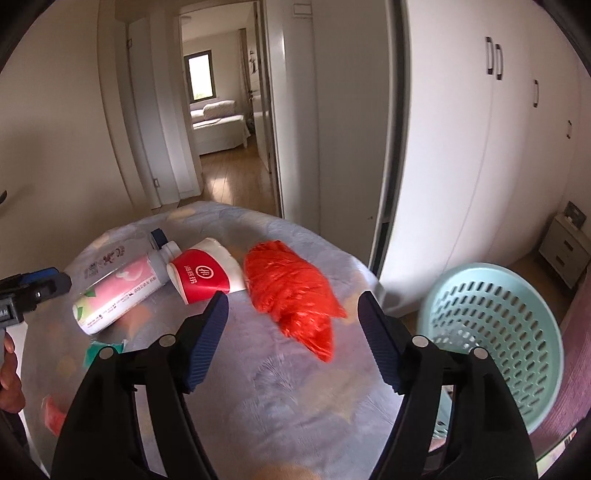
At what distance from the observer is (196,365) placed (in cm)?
6.6

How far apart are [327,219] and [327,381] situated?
945 millimetres

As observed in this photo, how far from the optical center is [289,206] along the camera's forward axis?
1129 mm

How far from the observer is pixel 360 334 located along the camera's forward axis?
0.20 meters

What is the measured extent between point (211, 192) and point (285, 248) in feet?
7.44

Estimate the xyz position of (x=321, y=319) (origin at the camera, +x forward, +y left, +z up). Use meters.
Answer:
(0.176, -0.022, -0.065)

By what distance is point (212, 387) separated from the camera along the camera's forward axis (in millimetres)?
160

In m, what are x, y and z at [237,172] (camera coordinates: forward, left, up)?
(2.613, 0.700, 0.807)

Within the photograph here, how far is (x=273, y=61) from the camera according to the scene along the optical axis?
0.70 m

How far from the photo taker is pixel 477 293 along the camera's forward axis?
271 mm

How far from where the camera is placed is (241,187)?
2.27m

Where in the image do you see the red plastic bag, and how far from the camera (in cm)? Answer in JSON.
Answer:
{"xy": [292, 288], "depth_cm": 18.1}

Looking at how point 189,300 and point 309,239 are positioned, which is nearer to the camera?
point 189,300

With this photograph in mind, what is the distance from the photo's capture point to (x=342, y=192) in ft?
2.67

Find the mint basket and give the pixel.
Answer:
(495,340)

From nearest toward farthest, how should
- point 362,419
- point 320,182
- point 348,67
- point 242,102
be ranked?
point 362,419, point 348,67, point 320,182, point 242,102

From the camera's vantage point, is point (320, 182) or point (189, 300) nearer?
point (189, 300)

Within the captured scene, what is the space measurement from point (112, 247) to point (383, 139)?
0.60 m

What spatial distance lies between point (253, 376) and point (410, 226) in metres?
0.54
